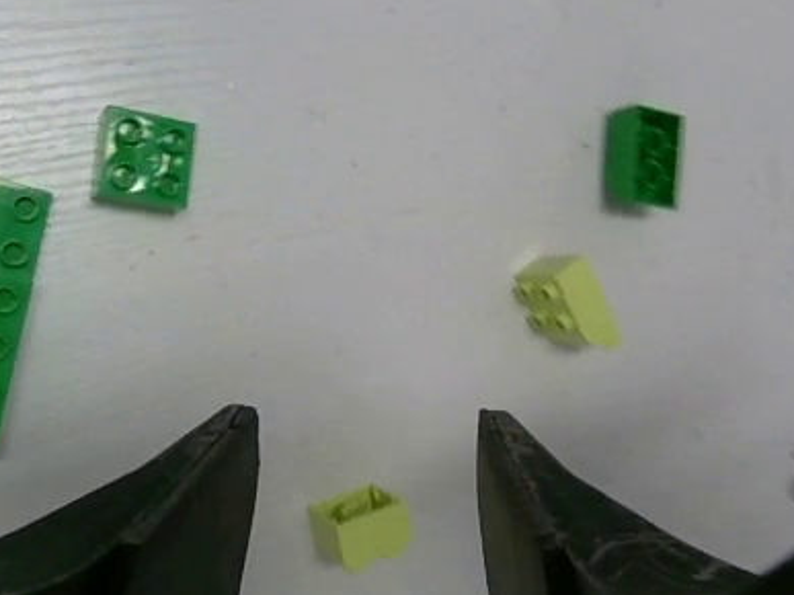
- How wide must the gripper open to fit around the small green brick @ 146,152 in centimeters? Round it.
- 3 cm.
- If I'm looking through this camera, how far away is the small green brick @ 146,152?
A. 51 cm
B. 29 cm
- B
